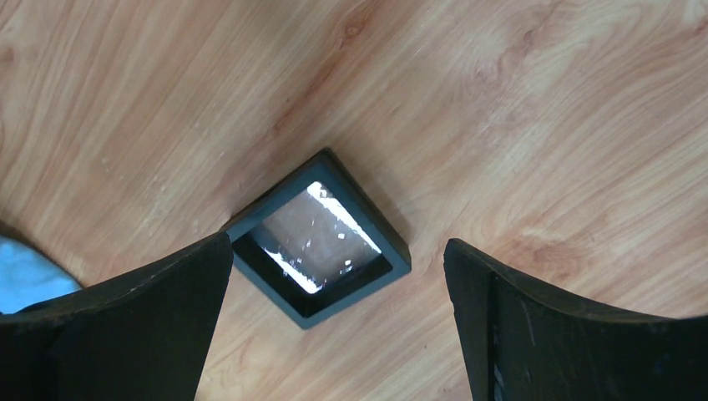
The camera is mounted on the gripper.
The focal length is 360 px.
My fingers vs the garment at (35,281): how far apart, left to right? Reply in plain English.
From here, 0.173 m to the left.
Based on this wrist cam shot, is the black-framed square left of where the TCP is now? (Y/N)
Y
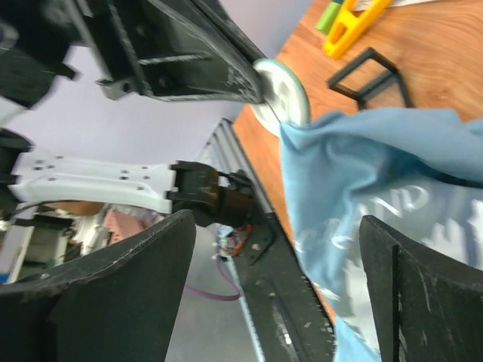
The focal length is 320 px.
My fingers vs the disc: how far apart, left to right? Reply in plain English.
From here, 0.005 m to the right.
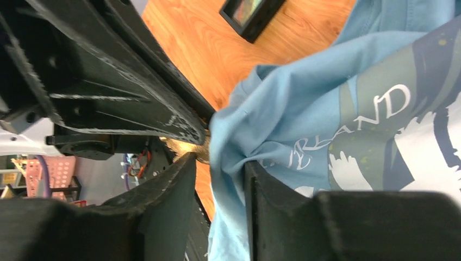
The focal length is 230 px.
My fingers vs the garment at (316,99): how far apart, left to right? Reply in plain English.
From here, 0.061 m to the right.
